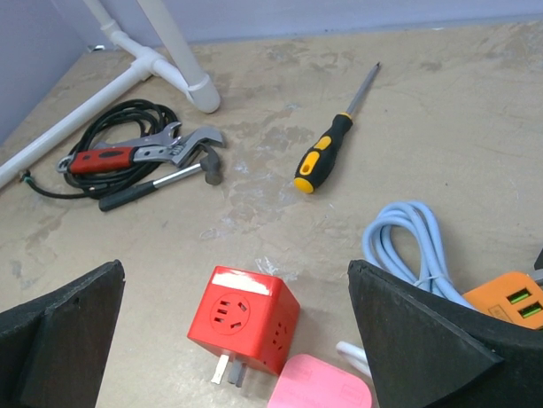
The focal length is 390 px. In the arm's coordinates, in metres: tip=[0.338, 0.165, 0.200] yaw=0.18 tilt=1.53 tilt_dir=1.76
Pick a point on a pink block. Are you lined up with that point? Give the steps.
Pink block: at (315, 385)
Going straight down, the gripper lands at: (328, 383)
Gap right in the image ≈ -0.008 m
Gap up in the image ≈ -0.001 m
Image right, in the arm's axes = (cos(yaw), sin(yaw)) = (cos(0.18), sin(0.18)) = (0.984, 0.179)
Image up, in the arm's axes = (-sin(yaw), cos(yaw)) = (-0.179, 0.984)
Move = gap right · image right + gap up · image up = -0.008 · (0.984, 0.179) + (-0.001) · (-0.179, 0.984) = (-0.008, -0.002) m
Goal = tip + move = (0.338, 0.165) + (-0.008, -0.002) = (0.330, 0.163) m
Distance to move = √((-0.008)² + (-0.002)²) = 0.008 m
Lined up (within 0.02 m)? 0.008 < 0.02, so yes
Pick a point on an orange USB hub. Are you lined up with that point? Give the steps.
Orange USB hub: at (511, 299)
Going straight down, the gripper lands at: (328, 383)
Gap right in the image ≈ 0.124 m
Gap up in the image ≈ 0.029 m
Image right, in the arm's axes = (cos(yaw), sin(yaw)) = (cos(0.18), sin(0.18)) = (0.984, 0.179)
Image up, in the arm's axes = (-sin(yaw), cos(yaw)) = (-0.179, 0.984)
Move = gap right · image right + gap up · image up = 0.124 · (0.984, 0.179) + 0.029 · (-0.179, 0.984) = (0.117, 0.051) m
Goal = tip + move = (0.338, 0.165) + (0.117, 0.051) = (0.455, 0.216) m
Distance to move = √(0.117² + 0.051²) = 0.128 m
Lined up (within 0.02 m)? 0.128 ≥ 0.02, so no
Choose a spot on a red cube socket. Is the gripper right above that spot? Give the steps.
Red cube socket: at (243, 327)
Going straight down, the gripper lands at: (328, 383)
Gap right in the image ≈ -0.045 m
Gap up in the image ≈ 0.031 m
Image right, in the arm's axes = (cos(yaw), sin(yaw)) = (cos(0.18), sin(0.18)) = (0.984, 0.179)
Image up, in the arm's axes = (-sin(yaw), cos(yaw)) = (-0.179, 0.984)
Move = gap right · image right + gap up · image up = -0.045 · (0.984, 0.179) + 0.031 · (-0.179, 0.984) = (-0.050, 0.022) m
Goal = tip + move = (0.338, 0.165) + (-0.050, 0.022) = (0.288, 0.187) m
Distance to move = √((-0.050)² + 0.022²) = 0.055 m
Lined up (within 0.02 m)? 0.055 ≥ 0.02, so no
